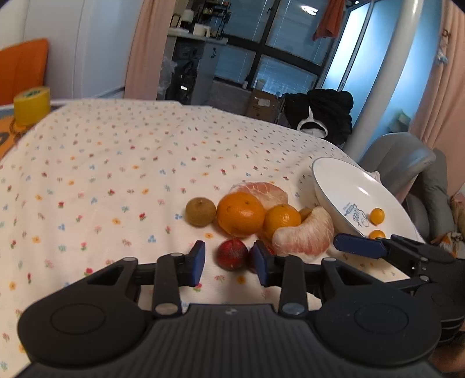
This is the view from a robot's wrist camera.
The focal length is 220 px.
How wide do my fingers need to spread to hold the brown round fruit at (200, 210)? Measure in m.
0.027 m wide.

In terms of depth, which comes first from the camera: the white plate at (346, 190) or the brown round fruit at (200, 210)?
Should be the brown round fruit.

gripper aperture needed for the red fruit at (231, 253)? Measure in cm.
My estimate is 2.3 cm.

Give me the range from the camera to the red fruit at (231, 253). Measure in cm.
Close to 16.5 cm.

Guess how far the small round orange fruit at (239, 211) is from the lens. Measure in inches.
Around 7.1 in.

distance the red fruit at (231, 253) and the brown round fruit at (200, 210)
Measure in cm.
approx 4.8 cm

